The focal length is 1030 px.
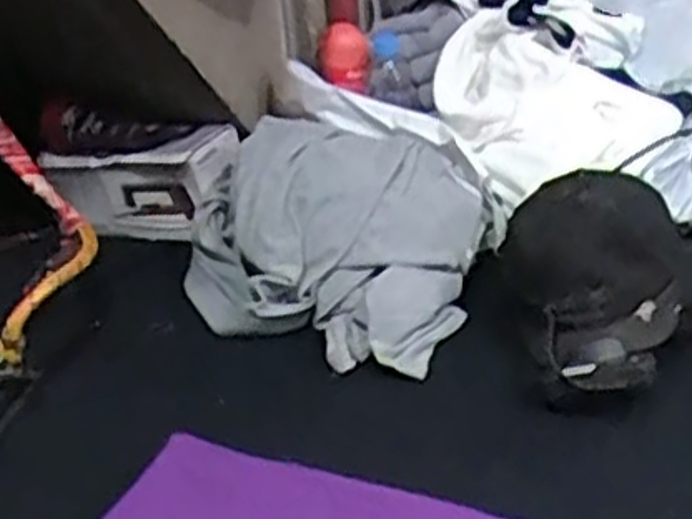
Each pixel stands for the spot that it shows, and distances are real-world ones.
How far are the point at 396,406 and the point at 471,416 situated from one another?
73 millimetres

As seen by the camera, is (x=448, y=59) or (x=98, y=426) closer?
(x=98, y=426)

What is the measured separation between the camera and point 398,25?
4.362 feet

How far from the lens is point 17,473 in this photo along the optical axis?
981mm

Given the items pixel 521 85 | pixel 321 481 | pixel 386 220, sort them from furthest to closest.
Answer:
pixel 521 85 > pixel 386 220 > pixel 321 481

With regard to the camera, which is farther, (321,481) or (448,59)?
(448,59)

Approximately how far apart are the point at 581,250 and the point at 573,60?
37.3 centimetres

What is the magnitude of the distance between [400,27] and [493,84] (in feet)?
0.551

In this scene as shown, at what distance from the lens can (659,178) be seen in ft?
3.828

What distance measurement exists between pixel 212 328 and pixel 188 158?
24.6cm

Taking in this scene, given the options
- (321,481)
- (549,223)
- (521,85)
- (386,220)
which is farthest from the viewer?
(521,85)

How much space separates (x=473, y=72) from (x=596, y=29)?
0.625 ft

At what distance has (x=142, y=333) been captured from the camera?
3.564 feet

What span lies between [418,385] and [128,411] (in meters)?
0.290

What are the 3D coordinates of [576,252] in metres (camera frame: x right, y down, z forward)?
(0.217, -0.007, 0.969)

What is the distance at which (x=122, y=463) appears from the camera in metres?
1.057

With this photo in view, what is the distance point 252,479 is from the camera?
877 mm

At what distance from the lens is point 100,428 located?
101.8cm

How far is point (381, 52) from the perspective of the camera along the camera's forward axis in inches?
53.00

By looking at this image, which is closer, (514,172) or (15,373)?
(15,373)

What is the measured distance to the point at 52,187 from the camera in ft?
3.893

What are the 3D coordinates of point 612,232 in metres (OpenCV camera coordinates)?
(0.253, -0.026, 0.973)

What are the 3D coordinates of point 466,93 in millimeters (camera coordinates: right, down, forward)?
(146, -200, 1241)
